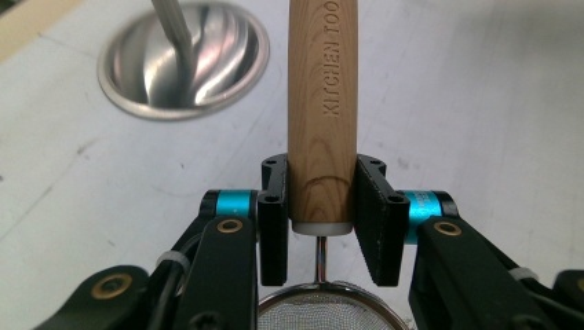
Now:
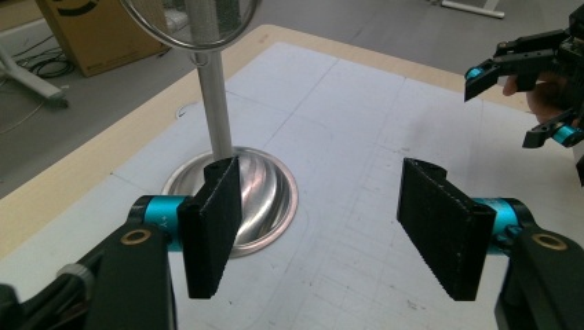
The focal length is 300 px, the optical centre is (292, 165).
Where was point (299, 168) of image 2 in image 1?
[273, 21]
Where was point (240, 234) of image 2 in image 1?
[195, 93]
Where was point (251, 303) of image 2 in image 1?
[207, 165]
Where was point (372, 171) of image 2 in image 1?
[365, 21]
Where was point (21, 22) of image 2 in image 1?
out of view
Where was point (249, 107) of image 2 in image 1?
out of view
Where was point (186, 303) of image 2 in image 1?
[131, 167]
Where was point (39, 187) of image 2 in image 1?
out of view
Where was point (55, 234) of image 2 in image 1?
out of view
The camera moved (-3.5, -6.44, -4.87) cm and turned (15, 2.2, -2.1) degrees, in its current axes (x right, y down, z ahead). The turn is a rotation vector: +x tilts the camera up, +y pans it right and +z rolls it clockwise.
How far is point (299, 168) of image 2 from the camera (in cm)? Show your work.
Match in image 1: (273, 21)
Lens distortion: small
Corrected for the turn = (273, 21) rotated by (-15, -2.2, 2.1) degrees = (267, 108)
Disparity in y = 108 - 168 = -60 px
Pixels from centre = 108 - 165 = -57 px
Depth = (focal length * move down - pixels from centre * move ahead) / disparity = (300 * (-6.44) - (-57) * (-4.87)) / (-60) = (-1932 - 277.59) / (-60) = -2209.59 / (-60) = 36.8 cm
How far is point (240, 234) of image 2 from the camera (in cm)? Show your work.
Match in image 1: (195, 93)
Lens distortion: small
Corrected for the turn = (195, 93) rotated by (-15, -2.2, 2.1) degrees = (186, 169)
Disparity in y = 169 - 234 = -65 px
Pixels from centre = 169 - 165 = 4 px
Depth = (focal length * move down - pixels from centre * move ahead) / disparity = (300 * (-6.44) - 4 * (-4.87)) / (-65) = (-1932 - (-19.48)) / (-65) = -1912.52 / (-65) = 29.4 cm
